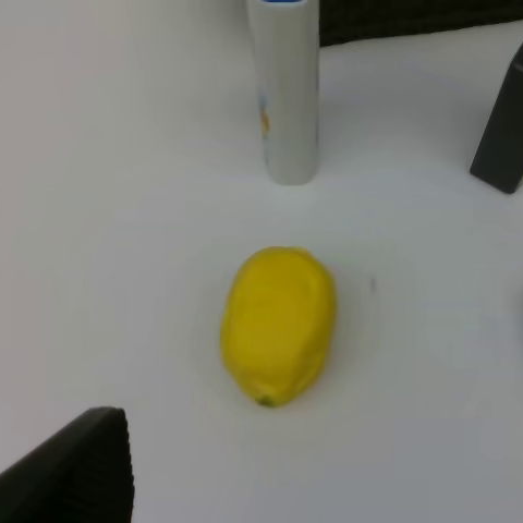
Tell me the actual length of the lemon. (in cm)
Answer: 8.1 centimeters
I'd like to know the width of the lemon. (in cm)
Answer: 5.5 centimeters
Let me know the depth of the white bottle. (in cm)
Answer: 33.8 centimeters
I'd like to know the distance between the white bottle located at (x=283, y=88) and the lemon located at (x=278, y=323). (in cm)
Answer: 11.9 centimeters
